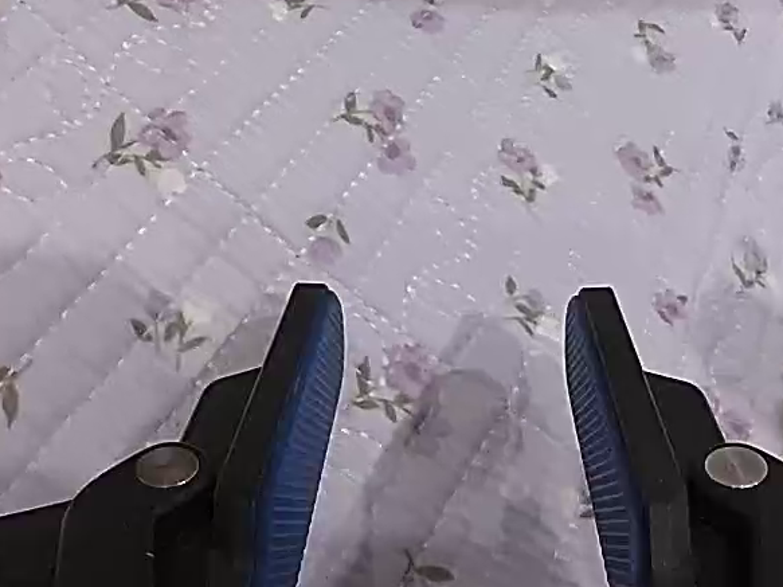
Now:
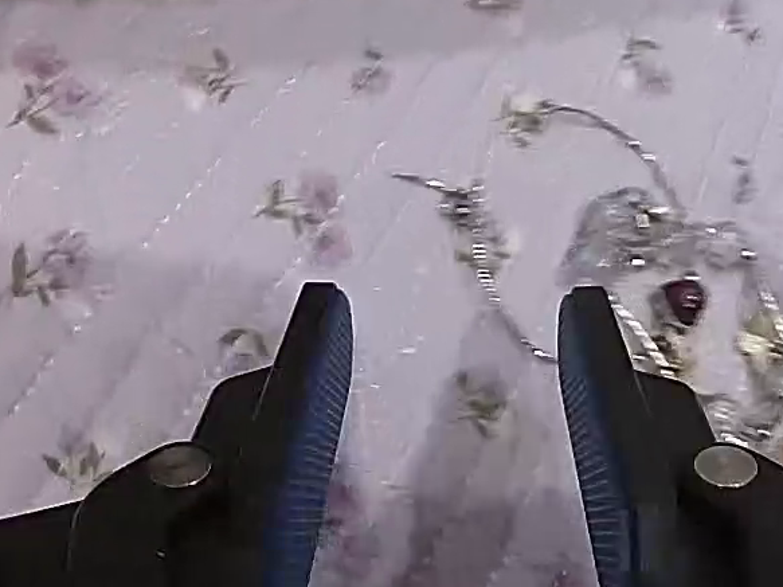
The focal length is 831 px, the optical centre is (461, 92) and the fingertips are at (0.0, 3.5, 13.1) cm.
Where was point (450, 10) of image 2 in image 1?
out of view
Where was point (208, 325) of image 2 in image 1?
[295, 210]
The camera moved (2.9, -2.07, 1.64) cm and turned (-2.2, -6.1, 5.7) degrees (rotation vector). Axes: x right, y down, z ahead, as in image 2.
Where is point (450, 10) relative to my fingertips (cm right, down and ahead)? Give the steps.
Match in image 1: out of view, so can't triangulate
Depth by eye ≈ 18.5 cm
Right of the camera = (x − centre x) × depth / focal length = (450 − 461) × 18.5 / 831 = -0.2 cm
Down from the camera = (y − centre y) × depth / focal length = (10 − 92) × 18.5 / 831 = -1.8 cm
From the fingertips = (right, down, depth) − fingertips = (-0.2, -1.8, 18.5) − (0.0, 3.5, 13.1) = (-0.2, -5.3, 5.4) cm
Between the fingers? no
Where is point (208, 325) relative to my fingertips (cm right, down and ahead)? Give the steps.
Match in image 1: (295, 210)
Lens distortion: noticeable, but triangulation still works here
With the camera's turn undone = (295, 210) rotated by (2.2, 6.1, -5.7) degrees = (397, 187)
Shift in x = 397 − 208 = 189 px
Pixels from centre = 397 − 461 = -64 px
Depth = (focal length × move right − pixels from centre × move ahead) / shift = (831 × 2.9 − (-64) × 1.64) / 189 = (2409.9 − (-104.96)) / 189 = 2514.86 / 189 = 13.3 cm
Right of the camera ≈ -4.3 cm
Down from the camera ≈ 4.0 cm
From the fingertips = (right, down, depth) − fingertips = (-4.3, 4.0, 13.3) − (0.0, 3.5, 13.1) = (-4.3, 0.5, 0.2) cm
Between the fingers? maybe
